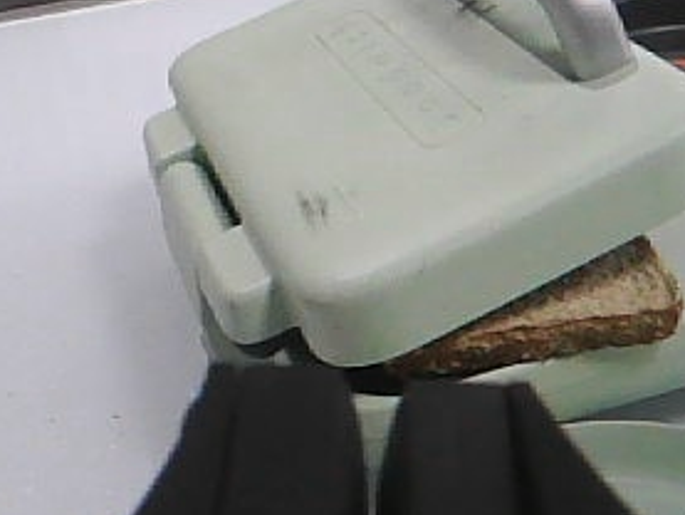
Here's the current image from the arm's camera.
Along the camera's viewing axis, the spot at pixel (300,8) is 58.2 cm out.
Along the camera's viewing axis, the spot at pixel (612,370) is 43.5 cm out.
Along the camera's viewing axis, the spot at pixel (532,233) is 40.2 cm out.
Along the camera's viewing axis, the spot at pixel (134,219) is 63.9 cm out.
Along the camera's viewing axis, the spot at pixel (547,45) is 46.9 cm out.
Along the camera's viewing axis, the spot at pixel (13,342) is 55.7 cm out.
